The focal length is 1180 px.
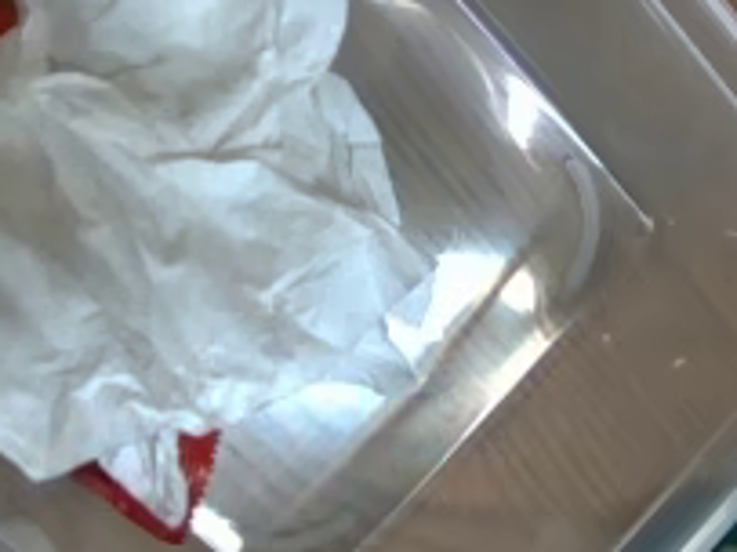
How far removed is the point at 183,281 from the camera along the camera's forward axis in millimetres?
275

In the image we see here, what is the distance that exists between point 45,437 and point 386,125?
0.133 metres

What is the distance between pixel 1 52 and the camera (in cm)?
27.3

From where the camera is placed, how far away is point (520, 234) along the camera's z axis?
13.70 inches

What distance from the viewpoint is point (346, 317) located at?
10.84 inches

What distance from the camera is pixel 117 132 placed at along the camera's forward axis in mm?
276

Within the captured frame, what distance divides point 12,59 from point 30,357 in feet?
0.231

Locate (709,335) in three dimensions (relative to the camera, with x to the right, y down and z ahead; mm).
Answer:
(106, 18, 365)

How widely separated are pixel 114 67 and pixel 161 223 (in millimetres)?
40

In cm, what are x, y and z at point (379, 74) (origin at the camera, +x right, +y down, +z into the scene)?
(0.3, -5.7, 33.1)

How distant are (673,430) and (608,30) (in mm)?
140

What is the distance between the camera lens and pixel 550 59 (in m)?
0.334

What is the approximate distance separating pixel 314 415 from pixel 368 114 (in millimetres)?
87

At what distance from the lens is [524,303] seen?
351 mm

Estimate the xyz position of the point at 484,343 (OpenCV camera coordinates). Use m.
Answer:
(0.035, 0.020, 0.350)

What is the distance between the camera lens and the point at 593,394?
1.181 feet

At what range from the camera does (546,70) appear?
1.104ft
